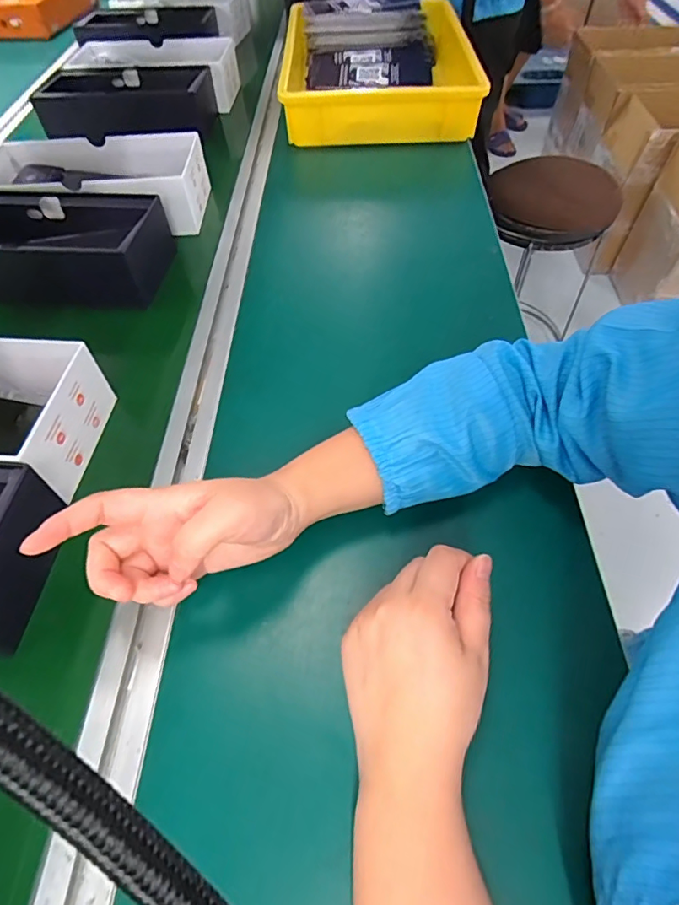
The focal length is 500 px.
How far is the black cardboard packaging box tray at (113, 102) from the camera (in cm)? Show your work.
Edges: (34, 110), (216, 102)
Physical size ≈ 29.2 cm
Size in the image = √((216 - 34)² + (110 - 102)²) = 182 px
Depth = focal length × physical size / size in the image = 500 × 29.2 / 182 = 80.2 cm
